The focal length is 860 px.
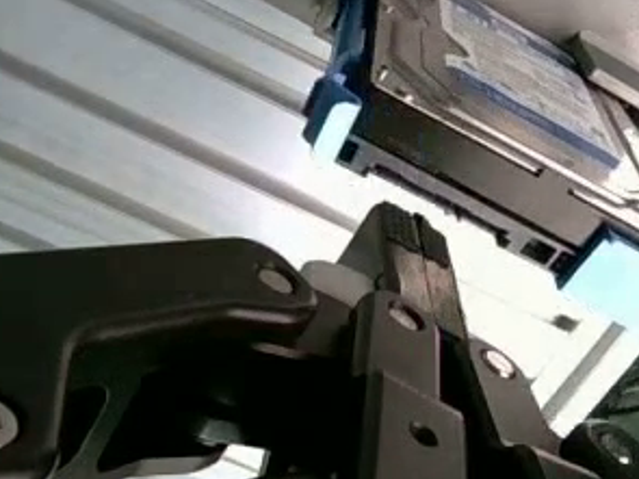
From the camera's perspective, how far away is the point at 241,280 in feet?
0.370

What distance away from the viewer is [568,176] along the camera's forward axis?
0.683 feet

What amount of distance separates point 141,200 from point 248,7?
3.94 inches

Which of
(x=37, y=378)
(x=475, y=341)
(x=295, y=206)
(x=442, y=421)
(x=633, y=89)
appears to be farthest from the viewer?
(x=295, y=206)

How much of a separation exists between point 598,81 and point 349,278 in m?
0.198

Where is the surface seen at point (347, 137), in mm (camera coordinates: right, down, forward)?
(7, -24, 204)

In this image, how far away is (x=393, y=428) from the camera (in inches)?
3.62

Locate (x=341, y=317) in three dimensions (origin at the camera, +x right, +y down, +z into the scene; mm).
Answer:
(3, 12, 127)

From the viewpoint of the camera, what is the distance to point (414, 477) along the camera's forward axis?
0.085m

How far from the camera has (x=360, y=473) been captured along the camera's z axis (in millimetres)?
83

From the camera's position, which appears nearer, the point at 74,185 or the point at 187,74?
the point at 187,74

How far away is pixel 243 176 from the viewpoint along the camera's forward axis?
385 millimetres

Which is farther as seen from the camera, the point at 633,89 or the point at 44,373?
the point at 633,89

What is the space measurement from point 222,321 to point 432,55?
149 mm

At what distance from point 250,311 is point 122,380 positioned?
21 millimetres

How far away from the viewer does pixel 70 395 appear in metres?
0.093

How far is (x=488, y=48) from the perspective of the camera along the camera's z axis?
0.894 feet

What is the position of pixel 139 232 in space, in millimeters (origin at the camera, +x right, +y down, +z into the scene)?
(-83, -2, 401)

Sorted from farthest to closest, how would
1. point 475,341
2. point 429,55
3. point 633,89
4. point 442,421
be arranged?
point 633,89 → point 429,55 → point 475,341 → point 442,421

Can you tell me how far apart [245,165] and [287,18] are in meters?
0.066

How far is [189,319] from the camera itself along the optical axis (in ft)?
0.328

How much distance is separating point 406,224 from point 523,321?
10.37 inches
